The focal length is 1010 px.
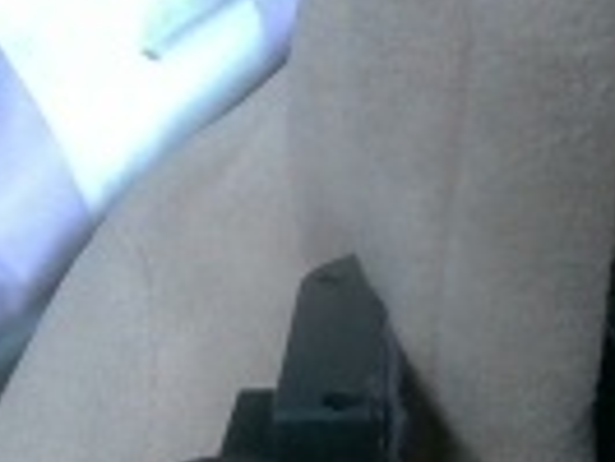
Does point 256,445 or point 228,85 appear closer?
point 256,445

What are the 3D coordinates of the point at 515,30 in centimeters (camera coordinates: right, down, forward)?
(1.6, -1.6, 7.9)

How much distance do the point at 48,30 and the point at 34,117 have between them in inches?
1.09

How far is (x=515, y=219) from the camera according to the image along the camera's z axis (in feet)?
0.269

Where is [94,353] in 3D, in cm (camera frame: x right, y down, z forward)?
(-2.4, 1.4, 11.8)

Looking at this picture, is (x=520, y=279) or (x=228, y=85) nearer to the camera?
(x=520, y=279)

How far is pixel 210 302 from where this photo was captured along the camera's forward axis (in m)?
0.116

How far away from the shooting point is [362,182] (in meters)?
0.096

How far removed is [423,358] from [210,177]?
4.4cm

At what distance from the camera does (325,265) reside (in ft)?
0.345

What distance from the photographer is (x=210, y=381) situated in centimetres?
11.4

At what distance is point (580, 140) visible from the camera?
8.0 cm

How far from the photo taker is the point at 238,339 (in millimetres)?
115

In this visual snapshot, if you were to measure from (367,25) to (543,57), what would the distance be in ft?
0.058

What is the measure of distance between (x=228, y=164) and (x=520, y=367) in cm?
5.1

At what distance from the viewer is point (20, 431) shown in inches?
4.73

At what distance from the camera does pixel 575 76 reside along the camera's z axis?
7.9 centimetres

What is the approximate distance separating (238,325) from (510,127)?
0.046 m

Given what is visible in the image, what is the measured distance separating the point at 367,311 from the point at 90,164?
0.175 metres

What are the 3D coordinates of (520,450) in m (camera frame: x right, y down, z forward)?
(0.019, 0.019, 0.086)
